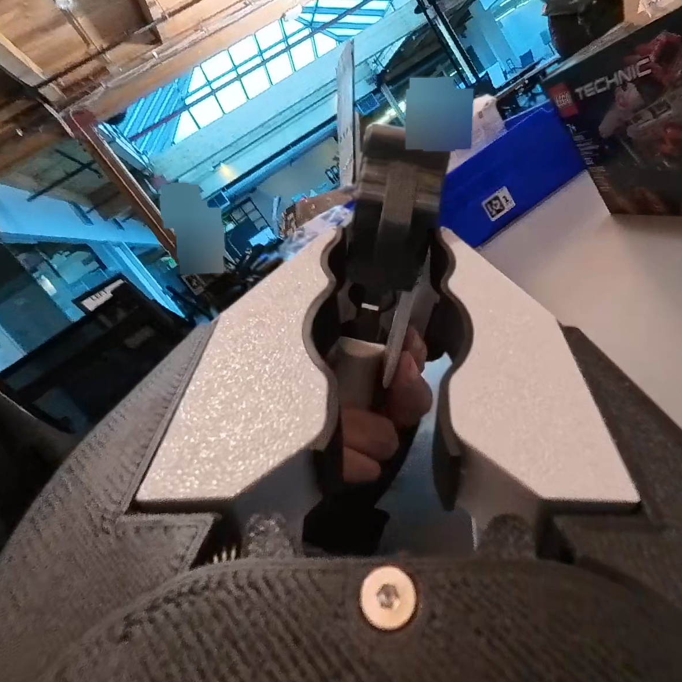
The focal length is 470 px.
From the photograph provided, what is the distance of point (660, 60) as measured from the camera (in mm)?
246

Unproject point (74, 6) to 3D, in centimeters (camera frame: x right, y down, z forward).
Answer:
(-230.9, -293.0, 394.3)

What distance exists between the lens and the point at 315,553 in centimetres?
26.0

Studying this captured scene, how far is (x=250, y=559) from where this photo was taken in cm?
5.9

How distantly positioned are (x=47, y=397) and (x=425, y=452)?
4.198ft

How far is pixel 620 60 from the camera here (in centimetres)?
27.4

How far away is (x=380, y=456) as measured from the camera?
0.756ft

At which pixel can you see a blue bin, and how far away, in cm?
[512, 179], 56.4 cm

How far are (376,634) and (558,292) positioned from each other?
1.152ft

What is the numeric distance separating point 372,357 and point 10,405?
1.049 ft

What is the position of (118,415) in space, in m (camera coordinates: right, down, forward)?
(-0.034, 0.011, 0.081)

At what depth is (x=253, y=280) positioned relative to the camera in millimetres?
1385

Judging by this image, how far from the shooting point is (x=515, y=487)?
0.217 ft

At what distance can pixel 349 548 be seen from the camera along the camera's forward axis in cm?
25.3
